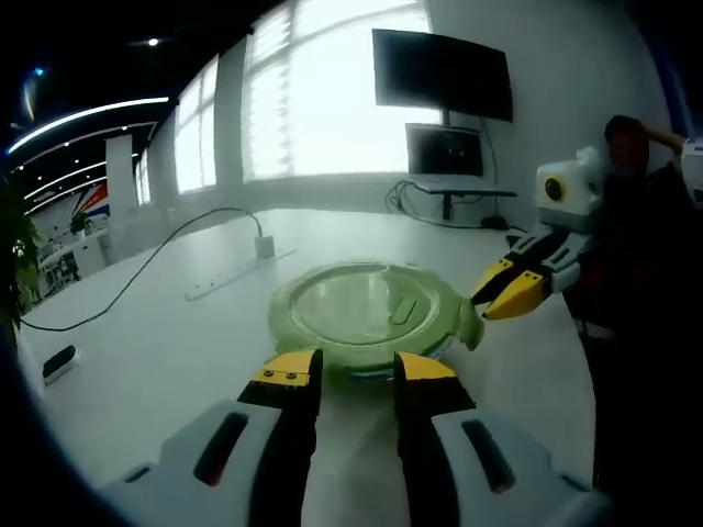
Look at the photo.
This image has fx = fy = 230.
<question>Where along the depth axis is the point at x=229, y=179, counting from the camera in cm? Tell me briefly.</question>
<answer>About 210.3 cm from the camera.</answer>
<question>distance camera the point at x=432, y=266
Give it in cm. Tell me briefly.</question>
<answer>Looks like 44.3 cm.</answer>
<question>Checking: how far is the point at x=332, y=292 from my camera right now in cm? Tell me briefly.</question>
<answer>22.1 cm.</answer>
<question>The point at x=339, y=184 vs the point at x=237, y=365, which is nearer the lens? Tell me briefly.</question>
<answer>It's the point at x=237, y=365.</answer>
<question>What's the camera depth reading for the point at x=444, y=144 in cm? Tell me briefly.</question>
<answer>I'd say 88.4 cm.</answer>
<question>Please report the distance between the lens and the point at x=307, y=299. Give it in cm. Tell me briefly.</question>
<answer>The depth is 21.1 cm.</answer>
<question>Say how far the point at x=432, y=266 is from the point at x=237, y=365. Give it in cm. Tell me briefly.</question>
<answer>roughly 37.6 cm</answer>
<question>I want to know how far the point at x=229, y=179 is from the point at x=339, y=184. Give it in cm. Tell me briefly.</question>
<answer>144.8 cm</answer>
